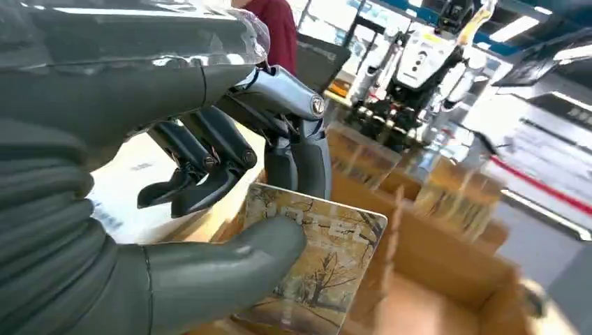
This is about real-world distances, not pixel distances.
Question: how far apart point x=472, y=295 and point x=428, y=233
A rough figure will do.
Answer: Roughly 6 centimeters.

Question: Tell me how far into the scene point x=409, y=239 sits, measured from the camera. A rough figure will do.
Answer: Somewhere near 22 centimeters.

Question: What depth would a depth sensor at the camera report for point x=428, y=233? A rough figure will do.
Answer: Maybe 21 centimeters.

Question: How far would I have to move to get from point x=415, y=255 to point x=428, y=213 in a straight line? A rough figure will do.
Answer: Around 3 centimeters, point to point.

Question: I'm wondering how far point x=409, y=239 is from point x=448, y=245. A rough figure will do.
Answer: About 3 centimeters.

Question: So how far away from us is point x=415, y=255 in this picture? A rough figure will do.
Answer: That's 22 centimeters.

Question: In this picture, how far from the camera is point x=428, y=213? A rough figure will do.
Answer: Somewhere near 22 centimeters.

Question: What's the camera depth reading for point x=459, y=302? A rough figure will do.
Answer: About 23 centimeters from the camera.

